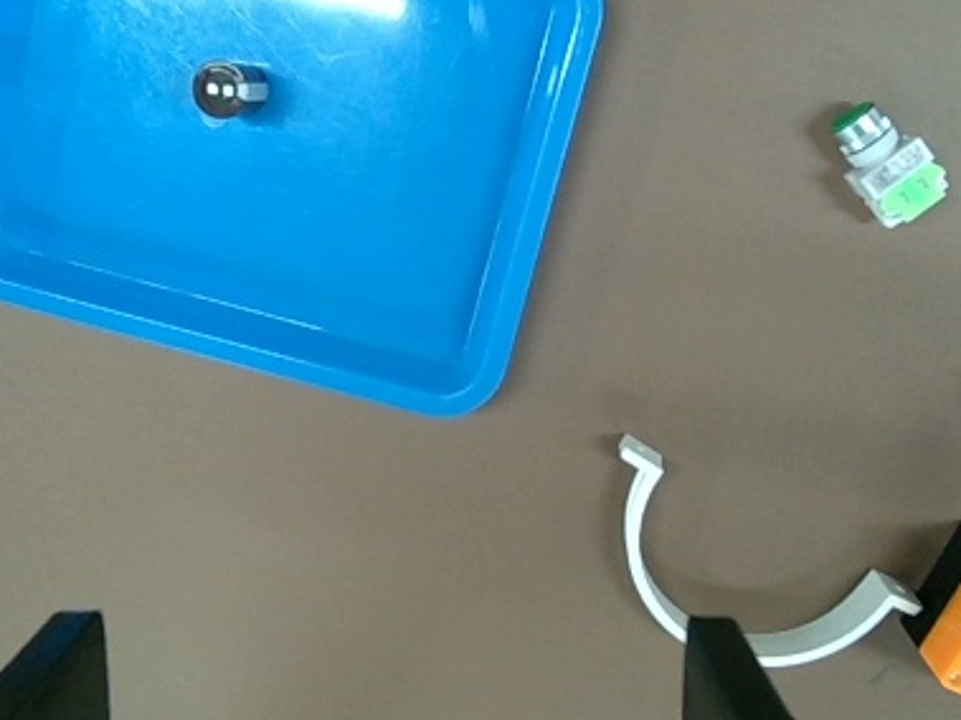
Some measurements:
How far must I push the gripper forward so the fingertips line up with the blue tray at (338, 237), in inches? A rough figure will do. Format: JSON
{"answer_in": 16}

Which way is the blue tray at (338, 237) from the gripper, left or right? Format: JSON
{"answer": "left"}

